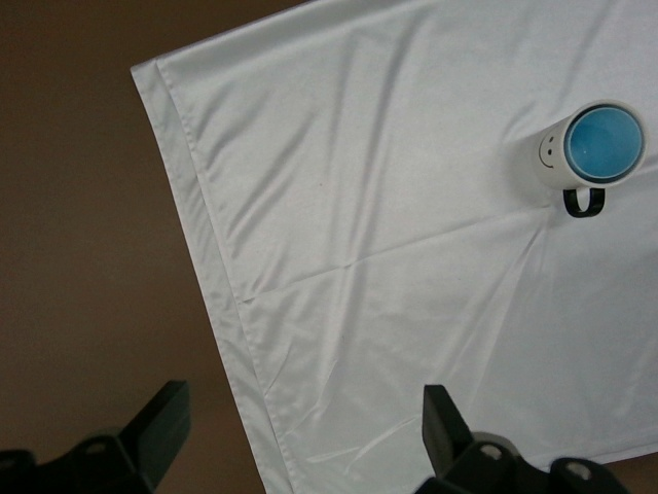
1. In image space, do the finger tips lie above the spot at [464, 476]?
Yes.
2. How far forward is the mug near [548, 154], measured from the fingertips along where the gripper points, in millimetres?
Along the gripper's pointing direction, the mug near [548, 154] lies ahead of the fingertips by 317 millimetres.
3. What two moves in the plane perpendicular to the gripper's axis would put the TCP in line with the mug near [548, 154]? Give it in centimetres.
The alignment correction needed for the mug near [548, 154] in the tool frame is 26.4 centimetres to the right and 14.9 centimetres up.
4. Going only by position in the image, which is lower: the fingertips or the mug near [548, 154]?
In the image, the fingertips appear lower than the mug near [548, 154].
